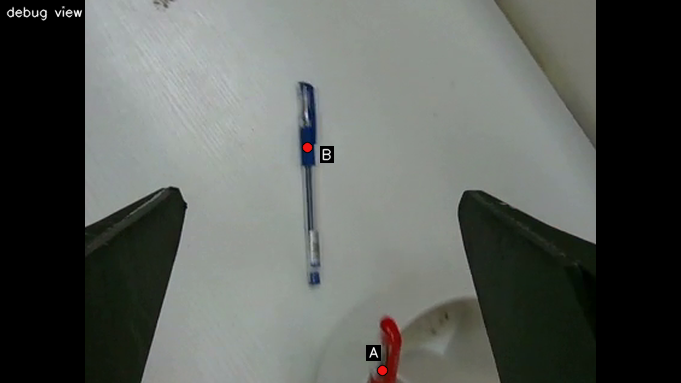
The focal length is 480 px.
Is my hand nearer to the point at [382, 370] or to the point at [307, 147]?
the point at [382, 370]
